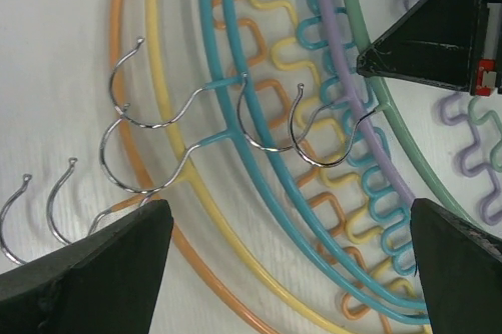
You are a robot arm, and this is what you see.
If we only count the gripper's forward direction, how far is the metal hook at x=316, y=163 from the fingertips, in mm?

119 mm

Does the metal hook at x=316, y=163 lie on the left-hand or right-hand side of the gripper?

Right

